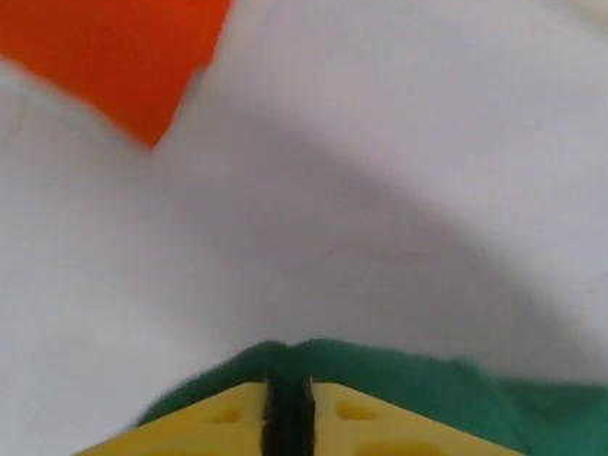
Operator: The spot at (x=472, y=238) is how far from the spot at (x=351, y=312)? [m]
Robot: 0.117
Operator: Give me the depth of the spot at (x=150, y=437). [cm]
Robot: 7.3
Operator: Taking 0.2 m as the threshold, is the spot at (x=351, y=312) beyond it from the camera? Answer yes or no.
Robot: yes
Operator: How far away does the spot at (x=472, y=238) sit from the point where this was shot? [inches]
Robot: 17.2
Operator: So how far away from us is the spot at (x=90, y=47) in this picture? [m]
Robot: 0.311
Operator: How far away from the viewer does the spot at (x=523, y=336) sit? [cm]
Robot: 43.7
